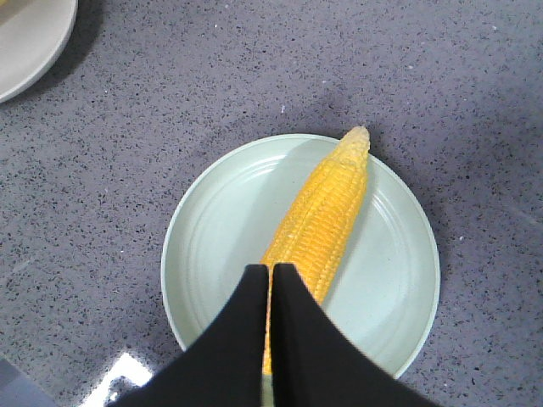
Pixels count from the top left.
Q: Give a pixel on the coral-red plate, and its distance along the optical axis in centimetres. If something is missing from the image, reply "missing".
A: missing
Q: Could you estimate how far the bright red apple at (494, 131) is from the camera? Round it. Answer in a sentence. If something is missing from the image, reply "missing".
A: missing
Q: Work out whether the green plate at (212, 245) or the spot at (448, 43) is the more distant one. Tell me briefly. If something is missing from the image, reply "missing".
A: Probably the spot at (448, 43).
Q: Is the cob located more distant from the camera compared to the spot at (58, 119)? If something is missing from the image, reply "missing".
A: no
